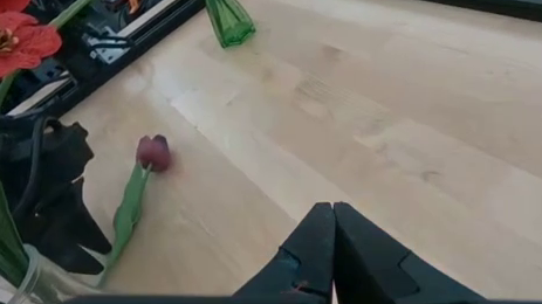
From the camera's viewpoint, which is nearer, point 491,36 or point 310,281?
point 310,281

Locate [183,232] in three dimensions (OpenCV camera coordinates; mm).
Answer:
(-84, 77, 372)

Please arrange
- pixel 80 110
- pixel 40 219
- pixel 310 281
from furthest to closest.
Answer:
pixel 80 110 > pixel 40 219 > pixel 310 281

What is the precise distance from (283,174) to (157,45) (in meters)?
0.468

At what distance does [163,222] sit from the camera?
392 mm

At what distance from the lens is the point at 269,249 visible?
31.5 cm

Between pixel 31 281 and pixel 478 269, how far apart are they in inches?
10.20

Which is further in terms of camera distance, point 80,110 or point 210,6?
point 80,110

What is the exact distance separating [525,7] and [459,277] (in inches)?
11.05

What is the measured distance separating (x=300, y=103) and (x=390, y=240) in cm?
35.0

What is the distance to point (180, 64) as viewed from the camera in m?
0.613

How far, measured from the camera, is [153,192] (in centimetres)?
43.2

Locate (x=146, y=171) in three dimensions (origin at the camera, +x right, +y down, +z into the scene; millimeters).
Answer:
(-142, 22, 446)

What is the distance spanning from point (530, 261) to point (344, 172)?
15.4cm

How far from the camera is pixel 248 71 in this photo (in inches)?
20.09

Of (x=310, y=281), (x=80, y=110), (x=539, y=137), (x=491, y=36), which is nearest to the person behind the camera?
(x=310, y=281)

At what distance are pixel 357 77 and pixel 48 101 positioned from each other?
1.863 feet

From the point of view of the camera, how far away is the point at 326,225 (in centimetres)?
8.6

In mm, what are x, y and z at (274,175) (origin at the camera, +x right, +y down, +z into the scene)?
(4, 23, 367)

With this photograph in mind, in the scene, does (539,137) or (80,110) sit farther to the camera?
(80,110)

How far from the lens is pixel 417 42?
0.400 m

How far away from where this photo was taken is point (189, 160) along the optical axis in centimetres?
44.0

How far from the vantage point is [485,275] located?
0.753ft
